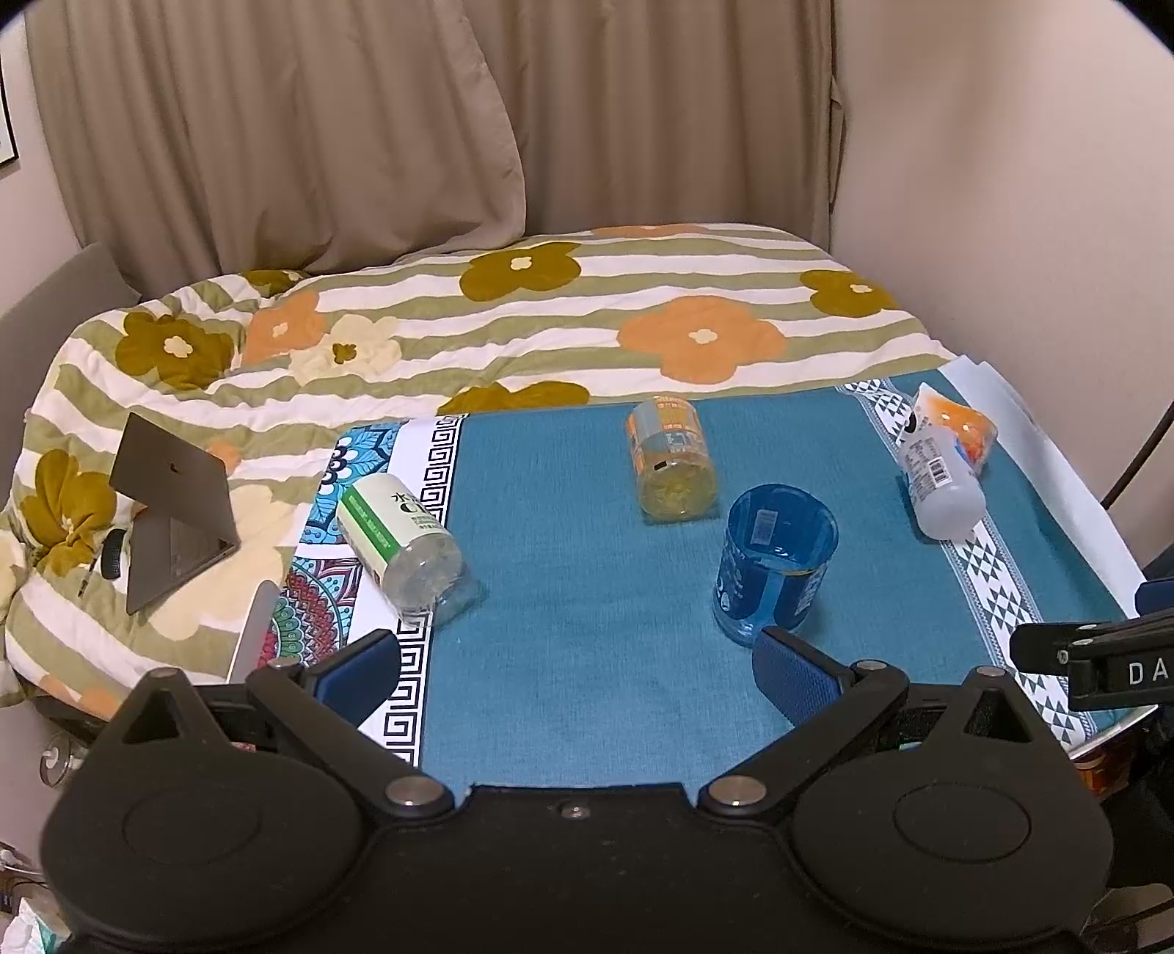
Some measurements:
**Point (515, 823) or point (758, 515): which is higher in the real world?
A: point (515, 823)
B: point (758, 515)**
A: point (515, 823)

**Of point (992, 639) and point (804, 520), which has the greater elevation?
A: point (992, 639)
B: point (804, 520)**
B: point (804, 520)

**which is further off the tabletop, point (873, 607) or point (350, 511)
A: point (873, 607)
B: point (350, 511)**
B: point (350, 511)

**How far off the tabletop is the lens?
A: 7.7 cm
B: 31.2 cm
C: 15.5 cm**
B: 31.2 cm

